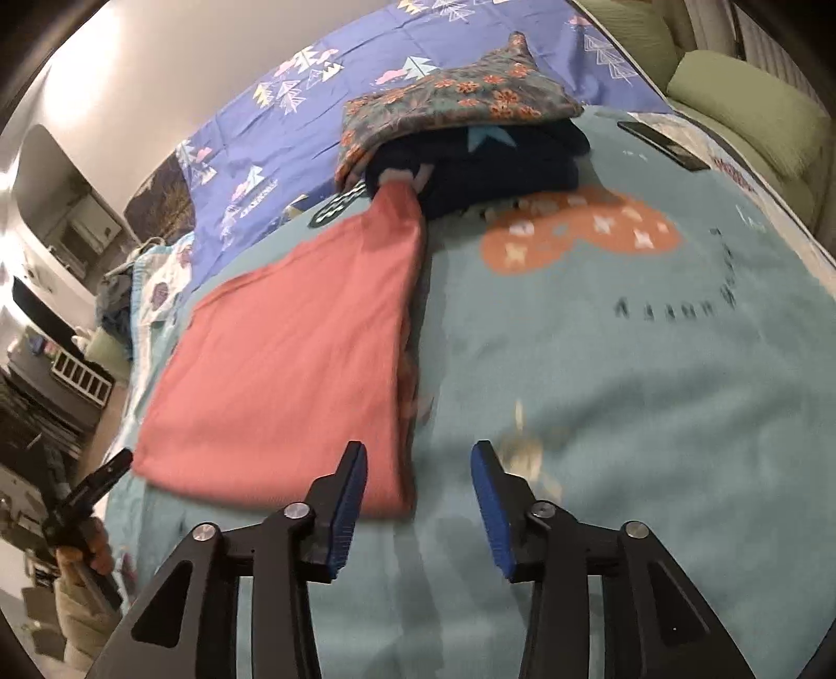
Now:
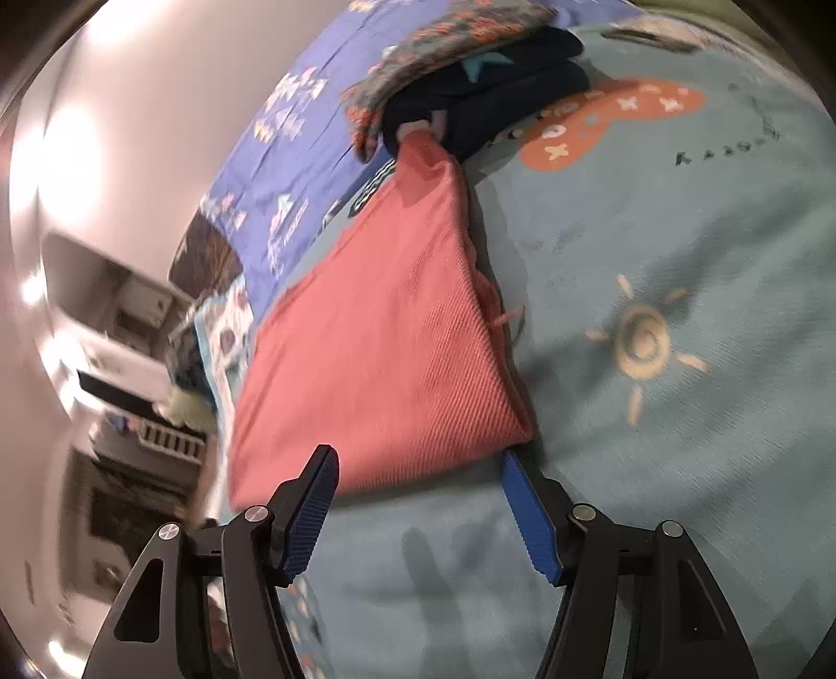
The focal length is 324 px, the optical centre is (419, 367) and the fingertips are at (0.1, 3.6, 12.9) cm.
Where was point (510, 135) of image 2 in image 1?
[482, 213]
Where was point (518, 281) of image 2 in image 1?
[436, 372]
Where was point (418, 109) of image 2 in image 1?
[408, 162]
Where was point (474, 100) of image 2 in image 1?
[463, 166]
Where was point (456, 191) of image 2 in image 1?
[413, 264]
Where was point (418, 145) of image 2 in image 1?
[396, 195]
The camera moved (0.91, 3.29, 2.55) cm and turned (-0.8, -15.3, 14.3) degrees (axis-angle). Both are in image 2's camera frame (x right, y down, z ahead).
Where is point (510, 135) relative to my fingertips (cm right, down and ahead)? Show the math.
In image 1: (482, 213)
Lens distortion: too large to triangulate
Estimated depth ≈ 19.2 cm
Right of the camera ≈ 7.0 cm
Down from the camera ≈ -17.7 cm
Offset = (right, down, depth) - fingertips = (7.0, -17.7, 19.2) - (0.1, 3.6, 12.9) = (6.9, -21.3, 6.3) cm
Would closing now pinch that exact spot? no
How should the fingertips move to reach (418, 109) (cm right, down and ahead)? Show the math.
In image 1: (408, 162)
Lens distortion: too large to triangulate
Estimated depth ≈ 19.5 cm
Right of the camera ≈ 0.0 cm
Down from the camera ≈ -20.3 cm
Offset = (right, down, depth) - fingertips = (0.0, -20.3, 19.5) - (0.1, 3.6, 12.9) = (-0.1, -23.9, 6.6) cm
Would closing now pinch that exact spot? no
